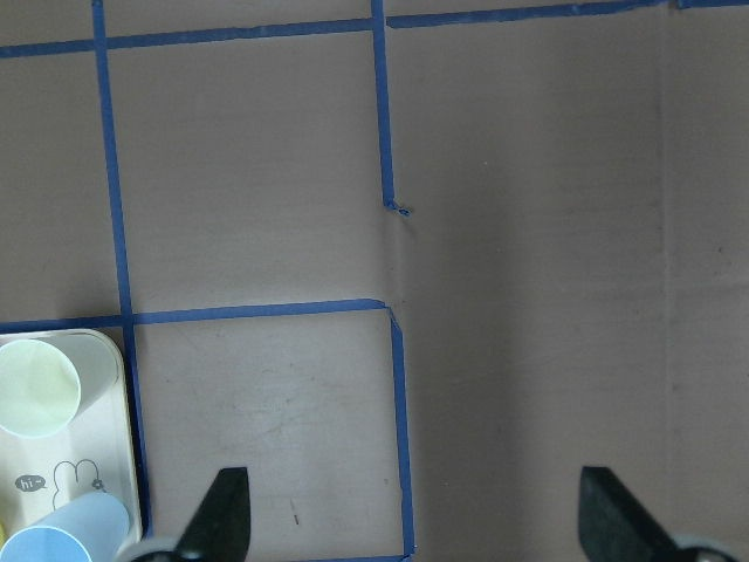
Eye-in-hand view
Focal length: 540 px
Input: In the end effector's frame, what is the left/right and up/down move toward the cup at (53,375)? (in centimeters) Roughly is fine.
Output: 31 centimeters left, 6 centimeters down
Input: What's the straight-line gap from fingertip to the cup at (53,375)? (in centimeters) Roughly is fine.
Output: about 45 centimeters
